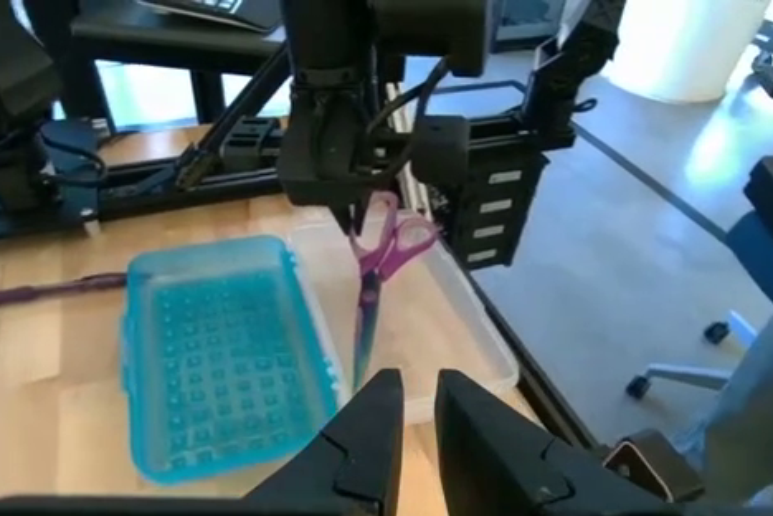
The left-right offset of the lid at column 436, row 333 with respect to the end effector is forty-six millimetres right.
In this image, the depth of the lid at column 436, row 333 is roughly four hundred sixty-one millimetres.
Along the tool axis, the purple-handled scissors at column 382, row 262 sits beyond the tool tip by three hundred twenty millimetres.
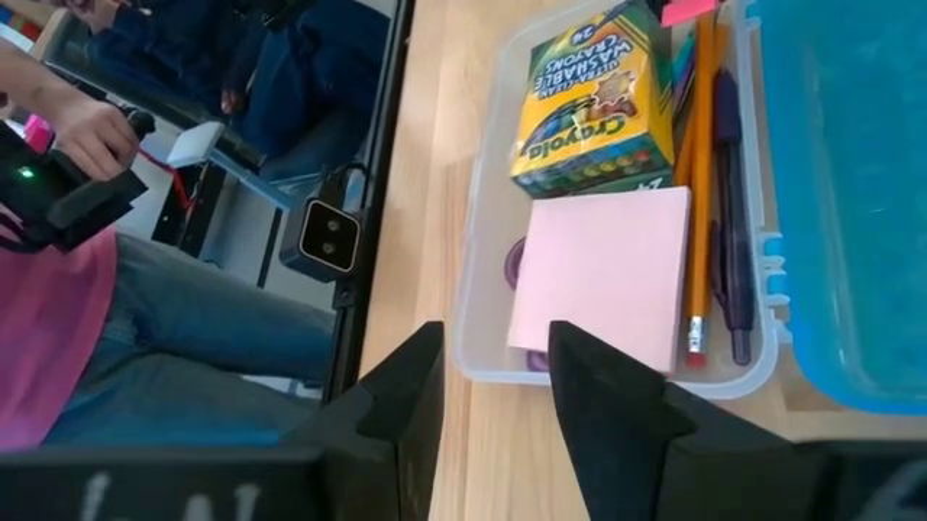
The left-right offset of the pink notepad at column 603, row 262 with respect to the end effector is fifty-three millimetres right.
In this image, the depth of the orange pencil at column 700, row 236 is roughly one hundred ninety-one millimetres.
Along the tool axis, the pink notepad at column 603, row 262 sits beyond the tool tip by one hundred millimetres.
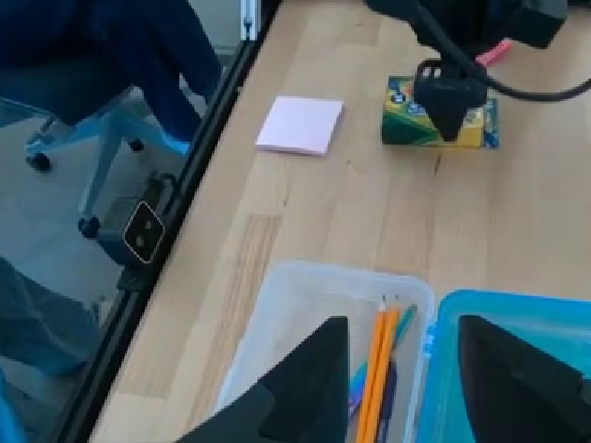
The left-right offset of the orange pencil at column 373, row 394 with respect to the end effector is two millimetres left.
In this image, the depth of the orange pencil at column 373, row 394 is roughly three hundred fifty-three millimetres.
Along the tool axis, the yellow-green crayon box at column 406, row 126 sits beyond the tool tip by four hundred five millimetres.
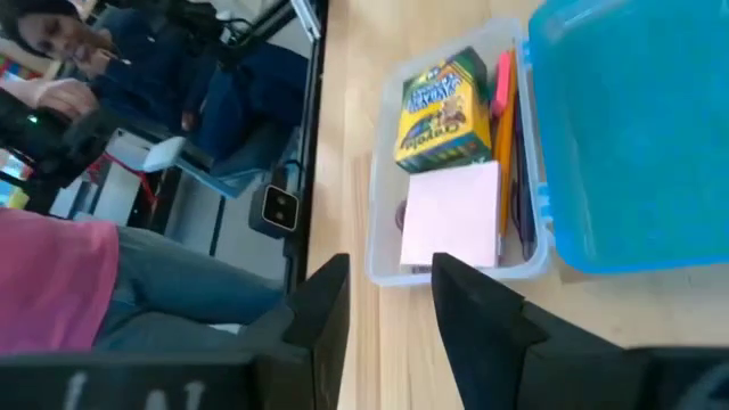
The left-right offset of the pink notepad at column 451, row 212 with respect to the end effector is fifty-seven millimetres right.
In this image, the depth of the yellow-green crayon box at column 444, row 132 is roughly two hundred eighty-five millimetres.
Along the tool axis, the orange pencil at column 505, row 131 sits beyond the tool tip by one hundred eighty-eight millimetres.
